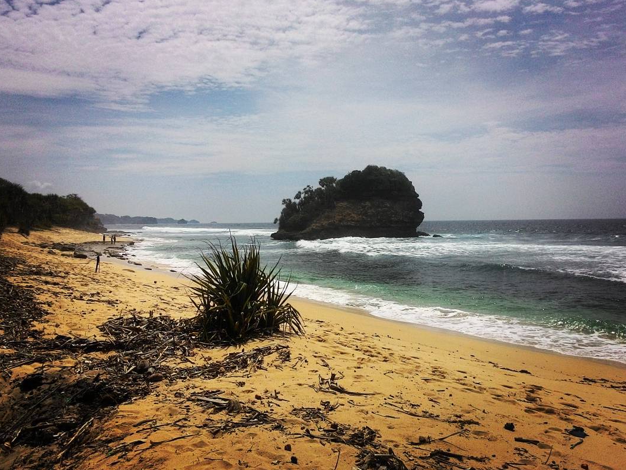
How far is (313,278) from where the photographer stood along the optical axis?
1649 centimetres

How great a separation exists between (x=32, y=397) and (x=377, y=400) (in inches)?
123

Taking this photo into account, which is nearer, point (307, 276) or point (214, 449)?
point (214, 449)

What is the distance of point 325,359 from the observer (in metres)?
4.79

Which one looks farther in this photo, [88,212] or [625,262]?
[88,212]

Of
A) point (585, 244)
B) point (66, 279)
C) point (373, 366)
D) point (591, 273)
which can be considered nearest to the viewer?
point (373, 366)

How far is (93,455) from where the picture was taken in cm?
238

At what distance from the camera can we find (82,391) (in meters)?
3.09

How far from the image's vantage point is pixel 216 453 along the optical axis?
7.97ft

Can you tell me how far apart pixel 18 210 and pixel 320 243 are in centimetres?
3086

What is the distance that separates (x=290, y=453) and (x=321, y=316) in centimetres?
632

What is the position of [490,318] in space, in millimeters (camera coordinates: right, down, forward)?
(4754, 2234, 9262)

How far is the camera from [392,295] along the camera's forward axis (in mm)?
12359

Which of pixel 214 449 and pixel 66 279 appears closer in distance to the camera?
pixel 214 449

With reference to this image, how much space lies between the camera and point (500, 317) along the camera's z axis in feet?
30.7

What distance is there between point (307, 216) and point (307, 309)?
46.2 metres

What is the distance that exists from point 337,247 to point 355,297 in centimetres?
2383

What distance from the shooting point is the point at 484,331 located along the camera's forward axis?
811 cm

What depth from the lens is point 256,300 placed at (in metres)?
5.74

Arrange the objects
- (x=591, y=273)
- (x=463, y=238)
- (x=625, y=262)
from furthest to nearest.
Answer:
1. (x=463, y=238)
2. (x=625, y=262)
3. (x=591, y=273)

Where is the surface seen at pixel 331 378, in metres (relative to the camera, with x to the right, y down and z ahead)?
(0.22, 1.66, 4.00)

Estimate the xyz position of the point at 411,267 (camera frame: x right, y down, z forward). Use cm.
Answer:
(544, 183, 1920)

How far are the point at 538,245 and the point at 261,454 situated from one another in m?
35.6
